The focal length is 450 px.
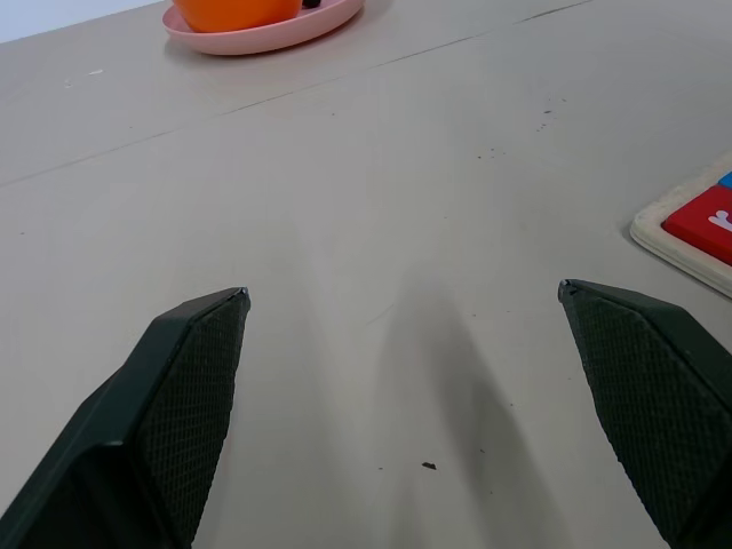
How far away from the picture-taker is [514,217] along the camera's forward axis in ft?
0.596

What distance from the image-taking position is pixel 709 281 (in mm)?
148

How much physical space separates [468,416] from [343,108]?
211 millimetres

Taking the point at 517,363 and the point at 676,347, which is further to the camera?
the point at 517,363

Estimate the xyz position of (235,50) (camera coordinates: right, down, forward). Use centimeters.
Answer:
(-10.3, -17.1, 34.6)

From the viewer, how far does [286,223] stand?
200mm

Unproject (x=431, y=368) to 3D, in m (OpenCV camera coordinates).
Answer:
(0.019, 0.029, 0.138)

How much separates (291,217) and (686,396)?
16.6 cm

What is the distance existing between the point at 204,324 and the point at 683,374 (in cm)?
7.4

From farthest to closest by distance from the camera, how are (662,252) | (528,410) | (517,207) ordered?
(517,207) → (662,252) → (528,410)

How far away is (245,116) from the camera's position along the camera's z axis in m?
0.289

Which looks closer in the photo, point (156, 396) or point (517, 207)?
point (156, 396)

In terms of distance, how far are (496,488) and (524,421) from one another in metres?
0.020

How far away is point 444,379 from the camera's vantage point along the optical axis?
0.444 feet

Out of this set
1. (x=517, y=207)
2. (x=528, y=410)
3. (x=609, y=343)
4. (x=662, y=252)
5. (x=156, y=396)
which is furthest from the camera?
(x=517, y=207)

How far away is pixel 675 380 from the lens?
65 mm

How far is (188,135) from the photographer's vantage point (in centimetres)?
28.1

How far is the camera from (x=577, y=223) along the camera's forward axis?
0.175 m

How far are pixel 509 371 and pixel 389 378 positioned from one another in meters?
0.036

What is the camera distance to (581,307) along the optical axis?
0.307 ft

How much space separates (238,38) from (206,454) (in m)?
0.335

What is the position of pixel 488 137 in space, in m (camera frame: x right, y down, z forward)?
(0.061, -0.068, 0.228)
